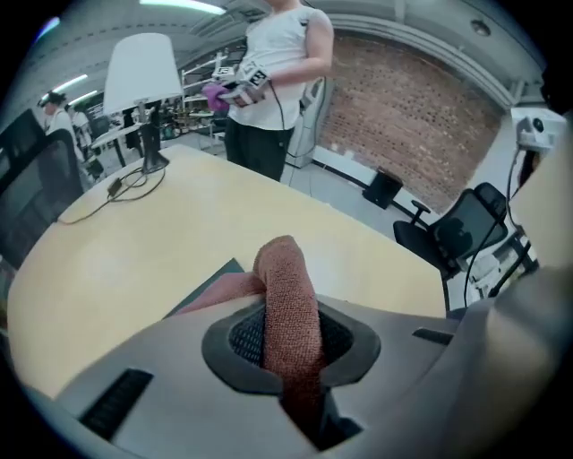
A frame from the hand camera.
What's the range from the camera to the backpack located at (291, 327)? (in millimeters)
63 mm.
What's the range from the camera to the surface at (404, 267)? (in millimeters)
211 mm.
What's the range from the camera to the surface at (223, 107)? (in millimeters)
1845 mm.
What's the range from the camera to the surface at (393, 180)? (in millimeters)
1581 mm.
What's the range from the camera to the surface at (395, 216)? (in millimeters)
1836 mm.
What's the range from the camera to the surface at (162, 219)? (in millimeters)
193 mm.
